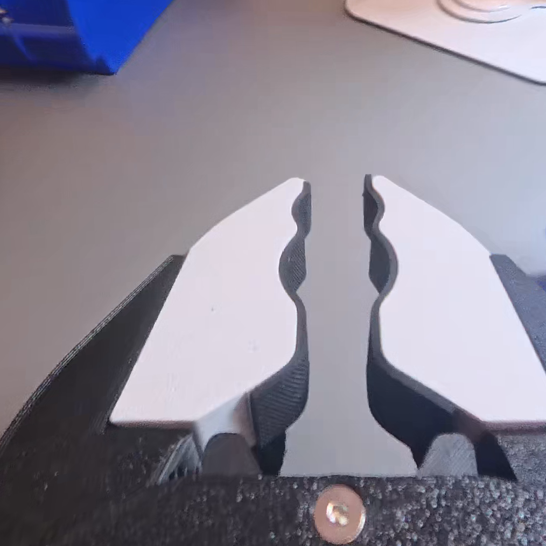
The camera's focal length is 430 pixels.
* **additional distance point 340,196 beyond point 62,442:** 21.1 cm
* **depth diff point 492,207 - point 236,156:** -6.8 cm
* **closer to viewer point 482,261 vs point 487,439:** point 487,439
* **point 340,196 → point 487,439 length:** 23.3 cm
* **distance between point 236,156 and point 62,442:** 27.3 cm
